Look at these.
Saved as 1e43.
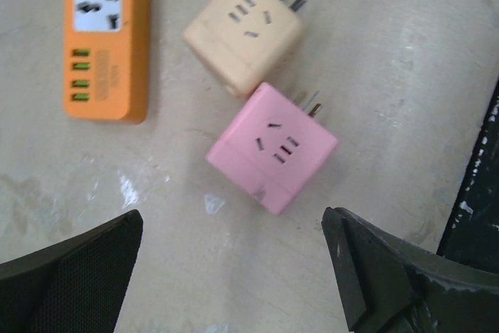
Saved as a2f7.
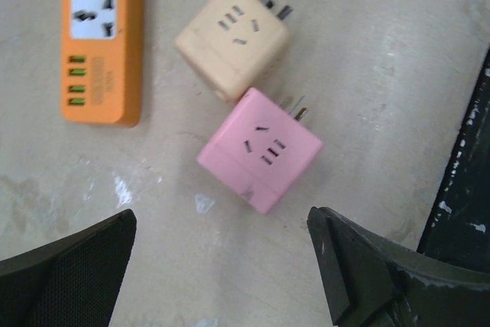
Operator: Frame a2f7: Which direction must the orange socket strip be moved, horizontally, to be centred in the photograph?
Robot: right
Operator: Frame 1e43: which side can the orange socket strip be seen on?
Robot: left
